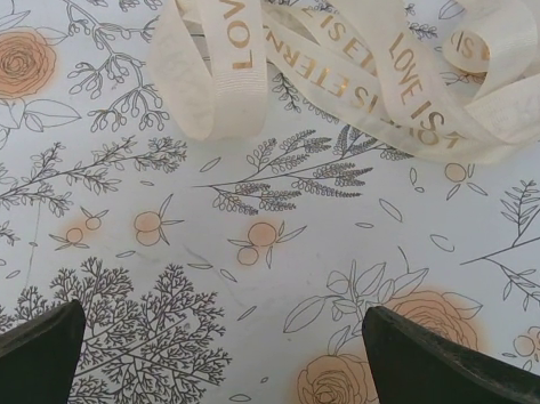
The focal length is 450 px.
Question: Along the gripper's axis, how far is the ribbon seen at x=355, y=61 ahead of the jaws?
Answer: 126 mm

Question: Which way must you shift to be aligned with the ribbon seen at x=355, y=61: left or right?
Answer: right

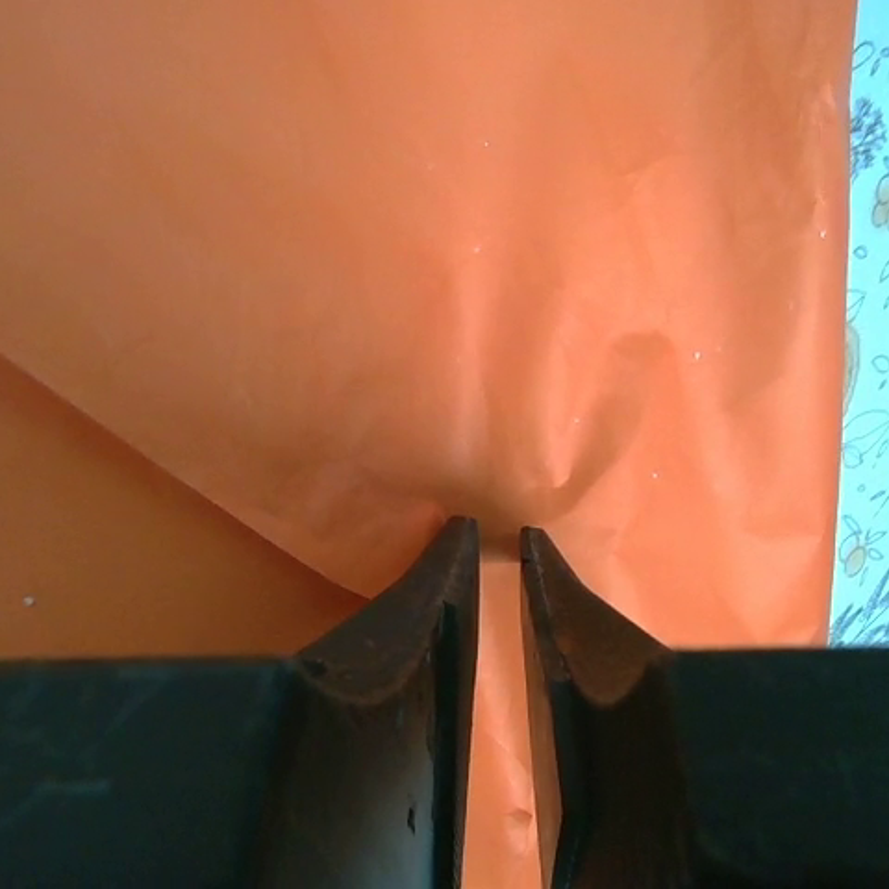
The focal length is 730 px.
Question: Along the gripper's axis, how far is the orange paper seen at x=395, y=267 ahead of the jaws?
Answer: 26 mm

Question: Which way must you shift to be aligned with the orange paper seen at x=395, y=267: left or right?
Answer: left

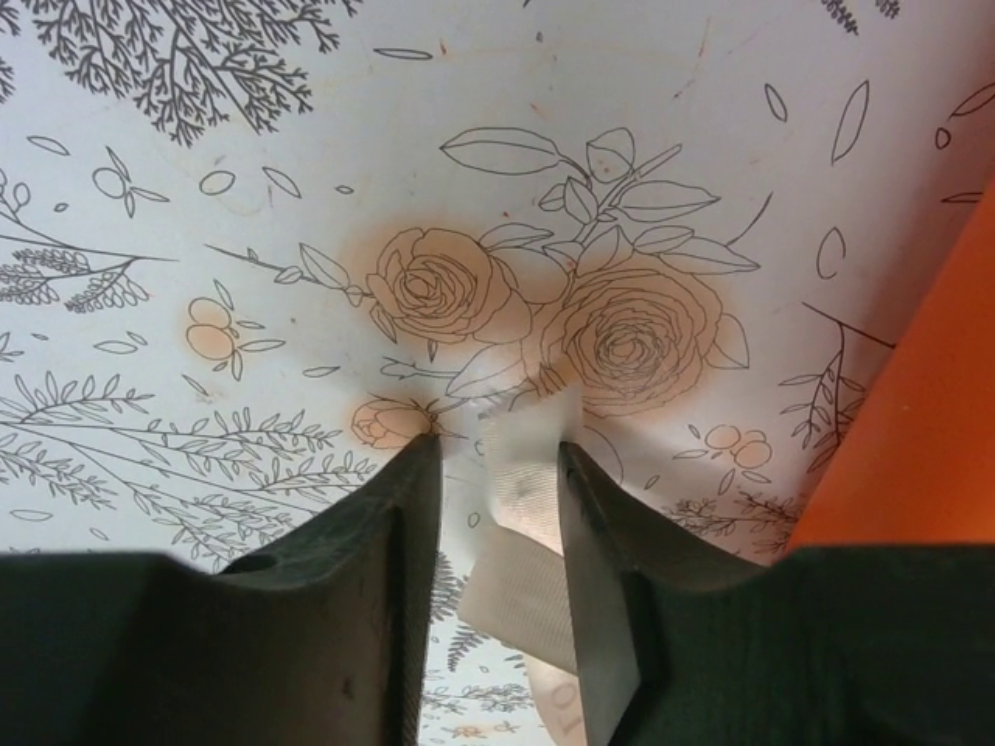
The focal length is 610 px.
Question: Which way must you shift to be aligned with the bright orange paper cone seen at x=910, y=477: left or right?
Answer: right

